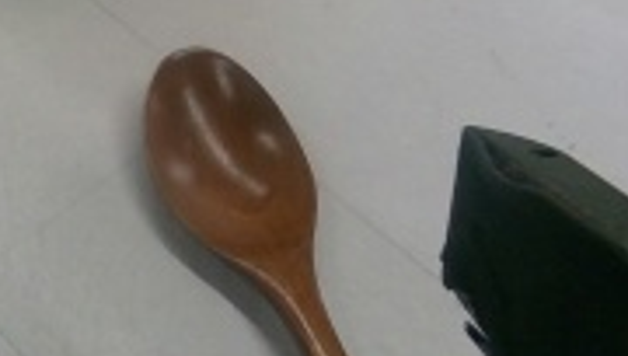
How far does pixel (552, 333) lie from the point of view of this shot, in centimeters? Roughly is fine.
around 9 cm
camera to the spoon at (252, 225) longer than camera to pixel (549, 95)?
no
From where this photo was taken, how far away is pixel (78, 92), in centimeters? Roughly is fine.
around 22 cm
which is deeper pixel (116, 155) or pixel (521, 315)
pixel (116, 155)
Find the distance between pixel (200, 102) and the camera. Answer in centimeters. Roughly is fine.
around 20 cm
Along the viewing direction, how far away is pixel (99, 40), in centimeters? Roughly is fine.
around 23 cm
